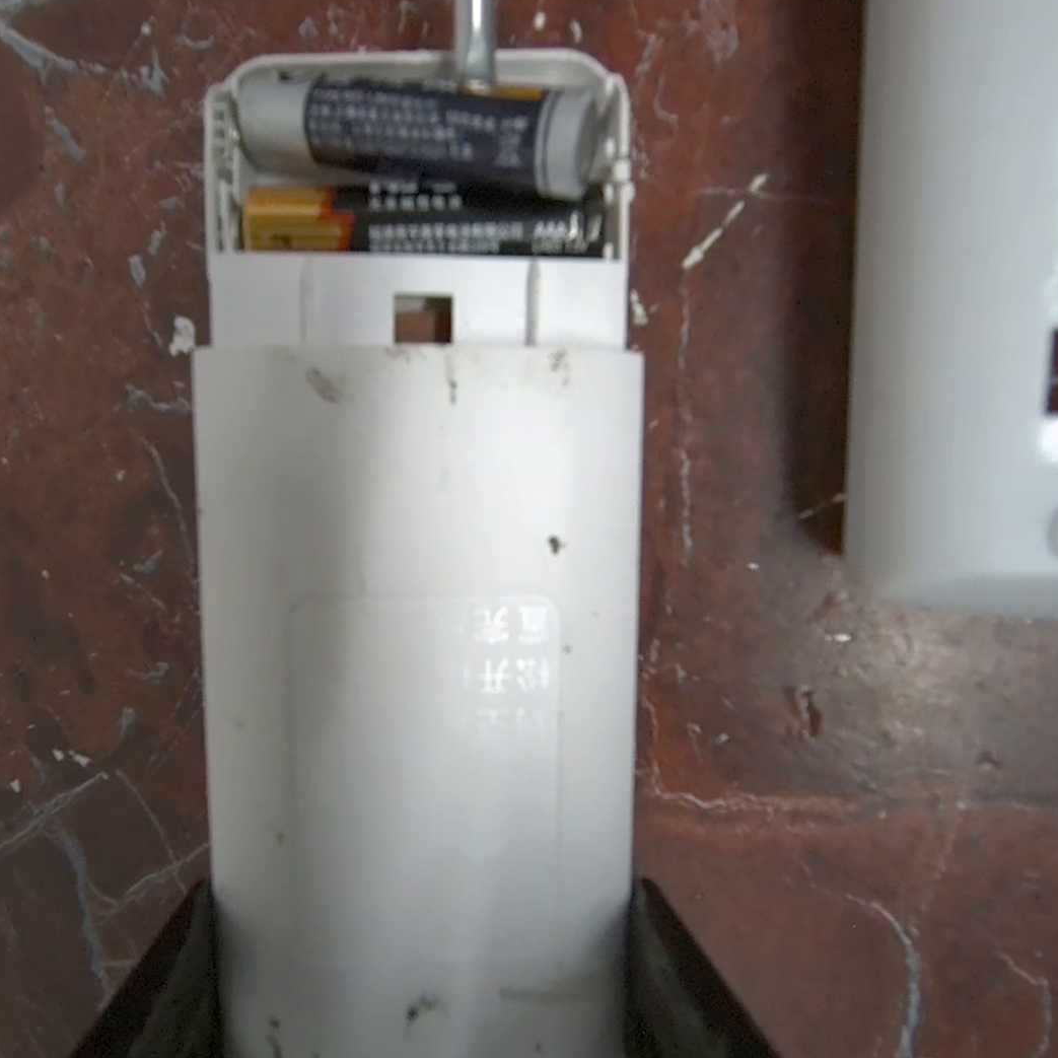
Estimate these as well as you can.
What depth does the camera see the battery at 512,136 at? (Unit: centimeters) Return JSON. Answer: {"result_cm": 7.7}
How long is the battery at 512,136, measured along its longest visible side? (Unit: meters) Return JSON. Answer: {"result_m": 0.043}
